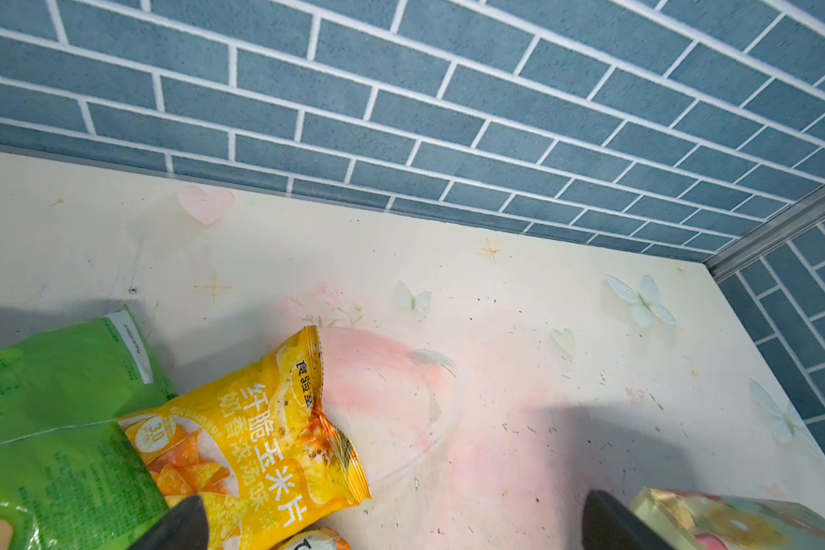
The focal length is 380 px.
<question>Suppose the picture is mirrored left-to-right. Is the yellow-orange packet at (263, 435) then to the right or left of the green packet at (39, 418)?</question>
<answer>left</answer>
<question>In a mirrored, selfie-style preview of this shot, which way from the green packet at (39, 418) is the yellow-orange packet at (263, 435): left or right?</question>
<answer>left</answer>
